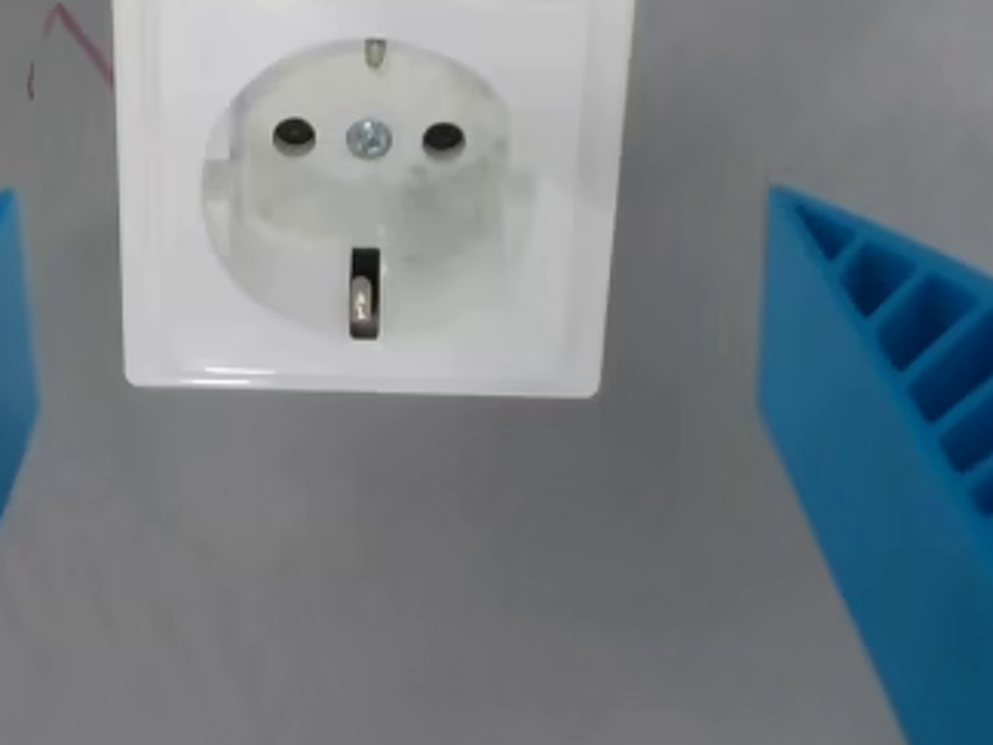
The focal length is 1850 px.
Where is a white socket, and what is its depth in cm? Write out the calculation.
Pixel: (372, 29)
Opposite edges: (119, 106), (621, 119)
Span in the image = sqrt((621 - 119)^2 + (119 - 106)^2) = 502 px
Actual span ≈ 5.9 cm
Depth = focal length * actual span / span in the image = 1850 * 5.9 / 502 = 21.7 cm
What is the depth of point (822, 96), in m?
0.27
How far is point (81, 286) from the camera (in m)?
0.28
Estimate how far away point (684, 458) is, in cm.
29.8
